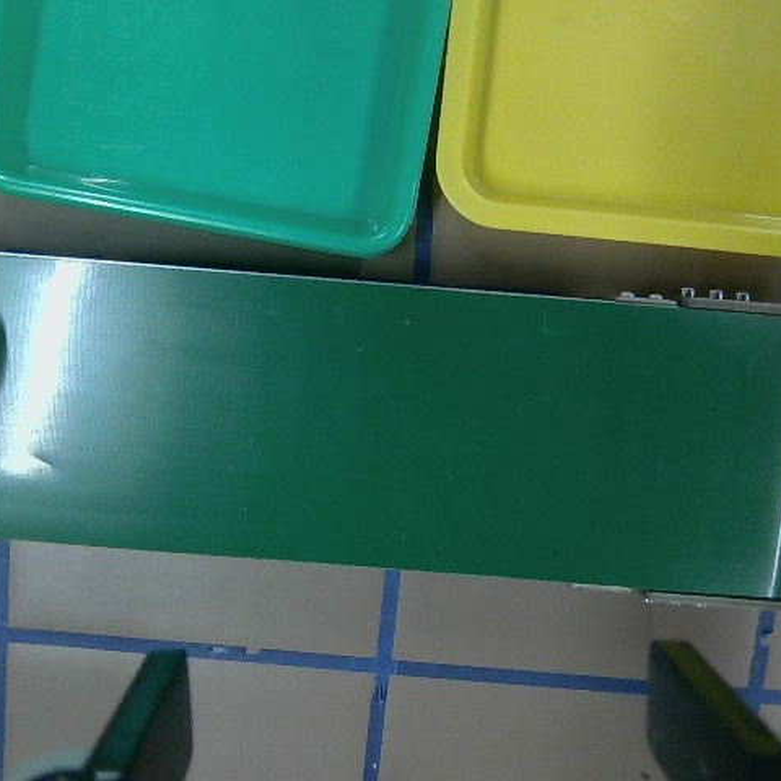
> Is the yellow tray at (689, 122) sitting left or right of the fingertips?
right
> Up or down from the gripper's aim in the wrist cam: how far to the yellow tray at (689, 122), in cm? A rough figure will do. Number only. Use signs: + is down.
-18
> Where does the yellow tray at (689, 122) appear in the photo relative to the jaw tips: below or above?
above
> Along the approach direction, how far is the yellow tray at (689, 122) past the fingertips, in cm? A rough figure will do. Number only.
30
